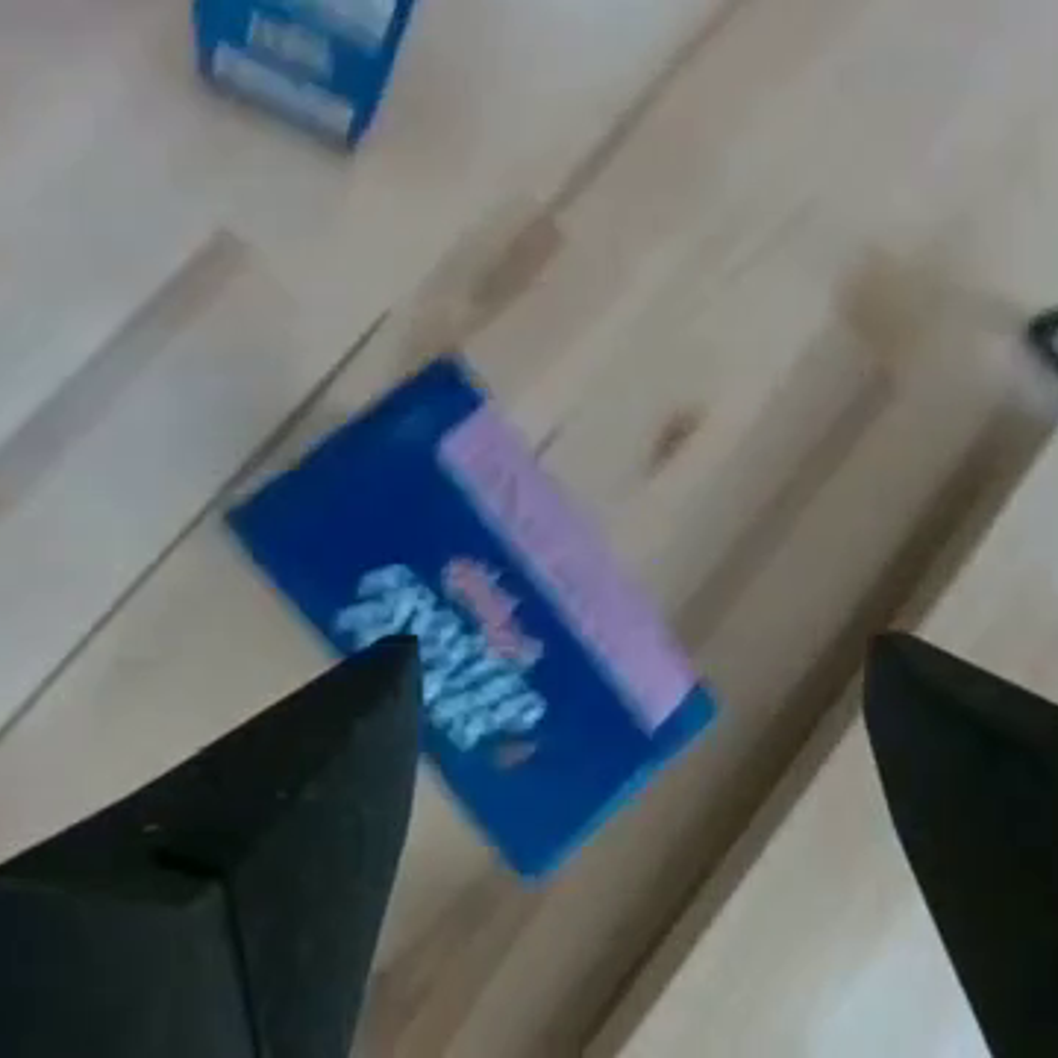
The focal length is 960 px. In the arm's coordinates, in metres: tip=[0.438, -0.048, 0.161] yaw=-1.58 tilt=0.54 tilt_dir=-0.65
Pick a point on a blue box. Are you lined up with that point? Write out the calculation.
Blue box: at (471, 615)
Where the gripper would land: (572, 664)
Error right in the image ~ -0.015 m
Error up in the image ~ 0.007 m
Image right, in the arm's axes = (cos(yaw), sin(yaw)) = (cos(-1.58), sin(-1.58)) = (-0.009, -1.000)
Image up, in the arm's axes = (-sin(yaw), cos(yaw)) = (1.000, -0.009)
Move = error right * image right + error up * image up = -0.015 * (-0.009, -1.000) + 0.007 * (1.000, -0.009) = (0.007, 0.015) m
New position = tip + move = (0.438, -0.048) + (0.007, 0.015) = (0.445, -0.033) m
Length of the move = sqrt(0.007**2 + 0.015**2) = 0.017 m
Lined up (within 0.02 m)? 0.017 < 0.02, so yes
